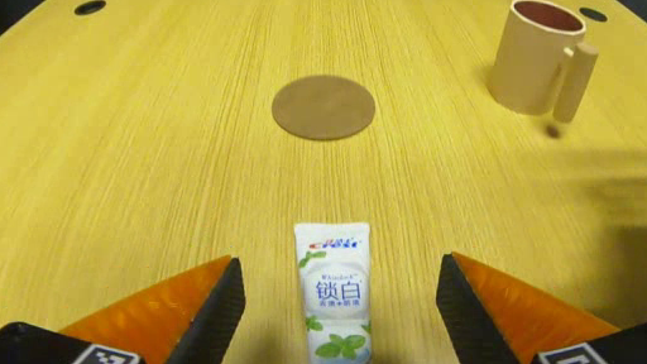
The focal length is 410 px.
The range from the camera to the toothpaste @ column 334, row 324 is 0.202 m.
Of the cup @ column 538, row 56 and the spot at column 369, row 272, the more remote from the camera is the cup @ column 538, row 56.
Of the spot at column 528, row 300 and the spot at column 427, row 162, the one in front from the camera's view is the spot at column 528, row 300.
Along the camera's viewing axis, the spot at column 426, row 30 is 0.436 m out.
The cup @ column 538, row 56 and the toothpaste @ column 334, row 324 are 0.274 m apart.
From the viewpoint of this photo, the spot at column 158, row 108 is 0.333 m away.
